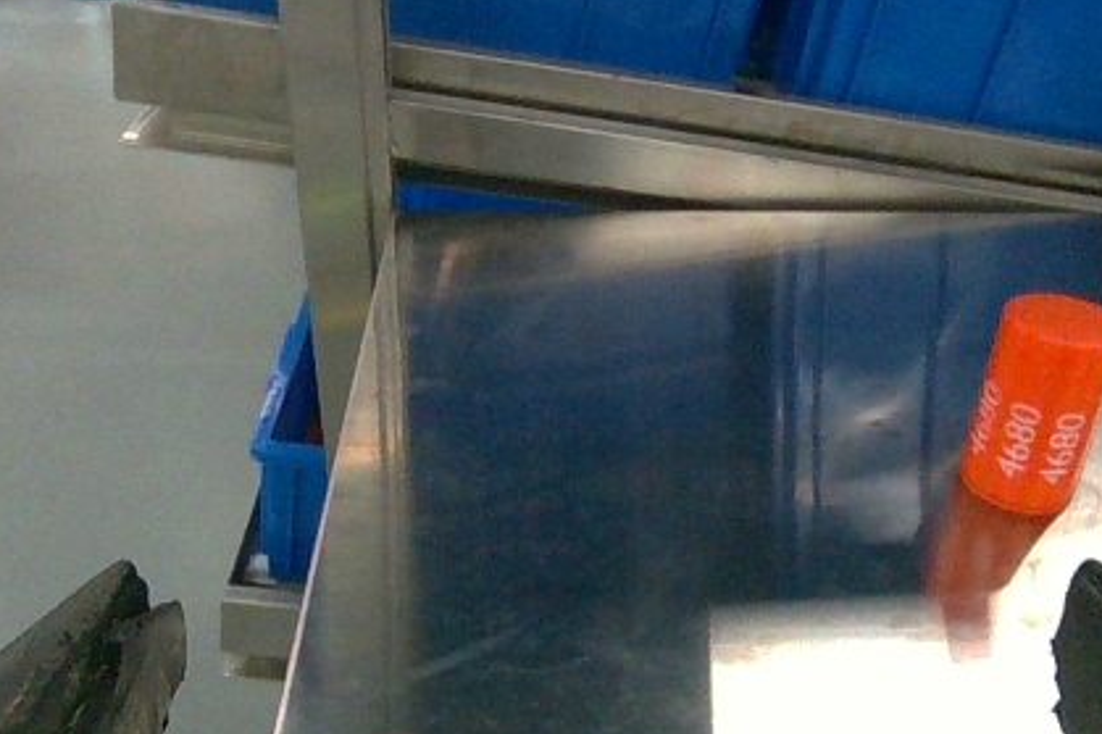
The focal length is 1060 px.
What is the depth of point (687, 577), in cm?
41.3
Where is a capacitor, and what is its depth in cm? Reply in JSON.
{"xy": [1048, 403], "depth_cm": 41.7}
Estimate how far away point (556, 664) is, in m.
0.372
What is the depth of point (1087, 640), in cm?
9.6
